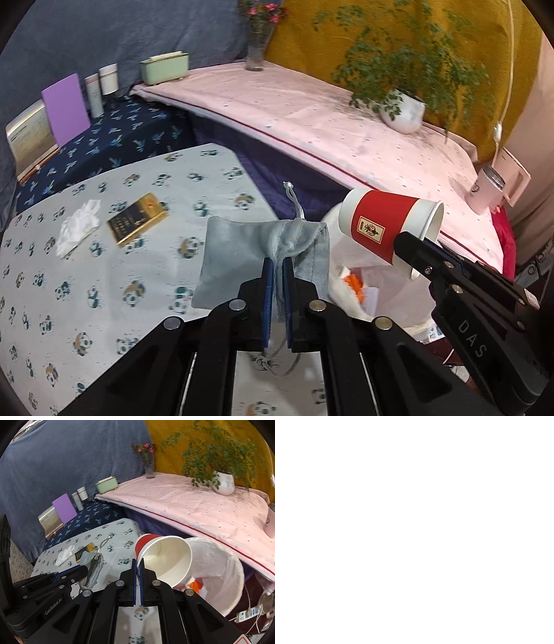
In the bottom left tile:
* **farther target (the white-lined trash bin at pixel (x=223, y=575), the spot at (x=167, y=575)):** white-lined trash bin at pixel (x=223, y=575)
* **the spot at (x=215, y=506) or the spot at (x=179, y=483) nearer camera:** spot at (x=215, y=506)
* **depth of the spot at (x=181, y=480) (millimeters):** 736
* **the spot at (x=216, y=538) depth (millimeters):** 255
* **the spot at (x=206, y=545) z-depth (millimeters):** 286
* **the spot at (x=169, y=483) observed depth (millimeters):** 738
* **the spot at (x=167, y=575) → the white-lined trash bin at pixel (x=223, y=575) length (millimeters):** 257
